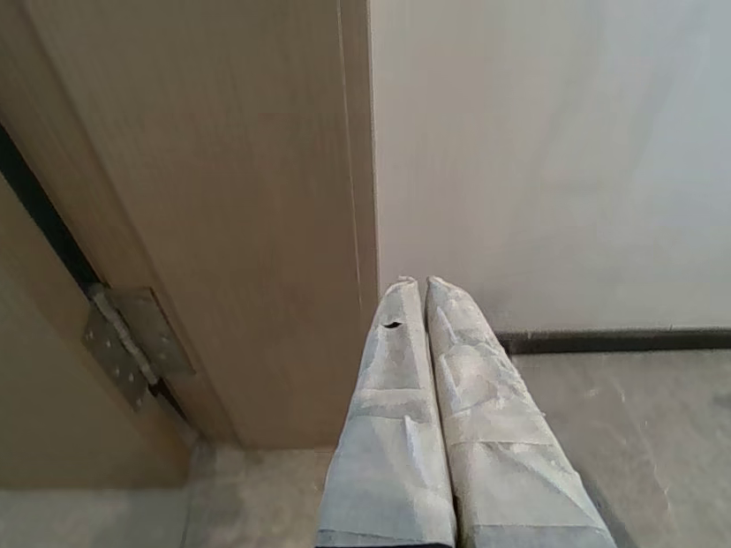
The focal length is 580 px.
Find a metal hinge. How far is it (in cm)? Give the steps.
Location: (129, 338)
Edge pixels: (97, 361), (164, 317)
Apparent span = √((164 − 97)² + (361 − 317)²) = 80 px
Physical span ≈ 7.3 cm
Distance from the camera = focal length × physical span ÷ apparent span = 580 × 7.3 ÷ 80 = 52.9 cm
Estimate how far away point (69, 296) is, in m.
0.487
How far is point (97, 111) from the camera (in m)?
0.367
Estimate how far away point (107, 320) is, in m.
0.552
